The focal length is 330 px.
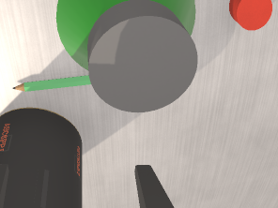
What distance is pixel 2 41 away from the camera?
192 mm

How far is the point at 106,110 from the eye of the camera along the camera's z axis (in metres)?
0.237

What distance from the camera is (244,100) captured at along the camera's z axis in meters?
0.253

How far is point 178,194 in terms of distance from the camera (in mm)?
313
